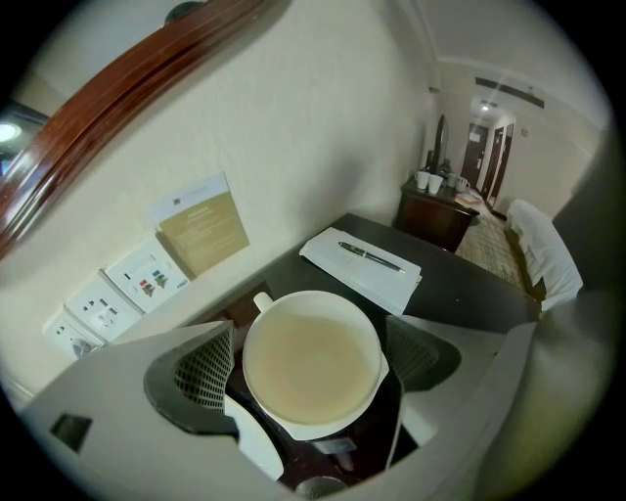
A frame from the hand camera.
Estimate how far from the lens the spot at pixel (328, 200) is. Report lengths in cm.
34.3 centimeters
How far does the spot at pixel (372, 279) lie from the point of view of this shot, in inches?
9.0 inches
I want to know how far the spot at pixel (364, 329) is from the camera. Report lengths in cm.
9.4 centimeters
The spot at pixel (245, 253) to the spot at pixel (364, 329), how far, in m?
0.213 meters
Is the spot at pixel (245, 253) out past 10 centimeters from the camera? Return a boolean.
true
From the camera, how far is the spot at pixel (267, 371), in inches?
3.3 inches
